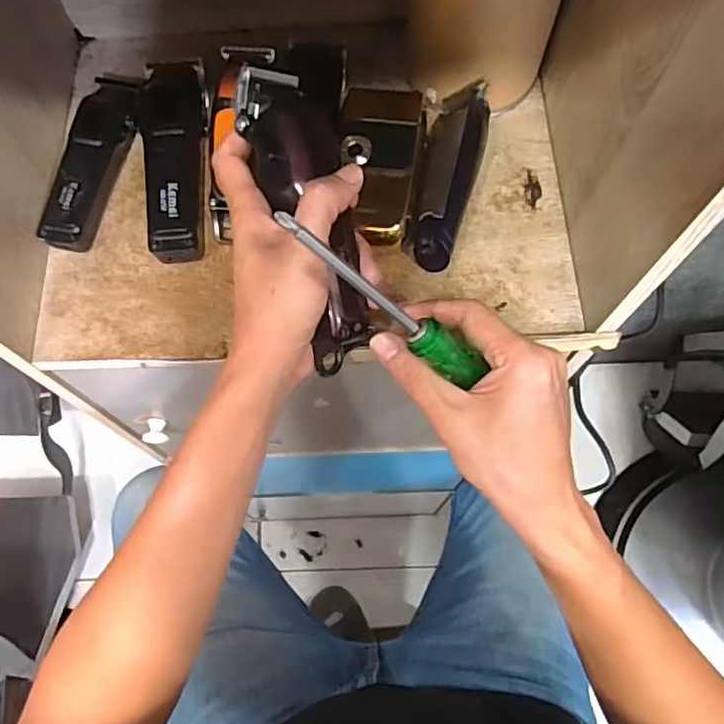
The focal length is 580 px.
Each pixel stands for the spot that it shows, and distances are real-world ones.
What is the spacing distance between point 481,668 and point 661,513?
739 millimetres

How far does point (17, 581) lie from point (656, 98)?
3.837 feet

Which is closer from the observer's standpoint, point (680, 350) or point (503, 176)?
point (503, 176)

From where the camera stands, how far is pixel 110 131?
424mm

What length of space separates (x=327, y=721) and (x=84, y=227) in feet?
1.287

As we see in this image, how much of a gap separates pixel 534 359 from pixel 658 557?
1.018 metres

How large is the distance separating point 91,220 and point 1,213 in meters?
0.059

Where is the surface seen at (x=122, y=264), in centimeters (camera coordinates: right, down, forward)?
(-17.3, -7.0, 42.2)

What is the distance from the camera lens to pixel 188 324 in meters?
0.406

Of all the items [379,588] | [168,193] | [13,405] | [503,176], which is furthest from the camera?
[379,588]

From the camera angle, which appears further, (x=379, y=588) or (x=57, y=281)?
(x=379, y=588)

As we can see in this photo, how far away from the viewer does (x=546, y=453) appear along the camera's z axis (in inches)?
12.50

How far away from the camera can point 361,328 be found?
354 mm

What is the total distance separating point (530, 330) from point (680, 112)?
153 millimetres

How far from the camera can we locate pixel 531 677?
576 millimetres

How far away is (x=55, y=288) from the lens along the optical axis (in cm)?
41.3

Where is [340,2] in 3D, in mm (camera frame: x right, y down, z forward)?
(-18, -274, 467)

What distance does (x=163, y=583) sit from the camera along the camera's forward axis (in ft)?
1.078

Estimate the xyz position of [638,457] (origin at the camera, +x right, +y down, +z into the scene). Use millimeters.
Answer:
(583, 206, 1251)

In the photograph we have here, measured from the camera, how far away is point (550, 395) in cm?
31.6

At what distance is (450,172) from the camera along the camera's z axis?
1.336ft

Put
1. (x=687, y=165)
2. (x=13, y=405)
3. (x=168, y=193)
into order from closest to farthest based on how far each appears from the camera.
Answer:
(x=687, y=165), (x=168, y=193), (x=13, y=405)

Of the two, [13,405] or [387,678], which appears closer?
[387,678]
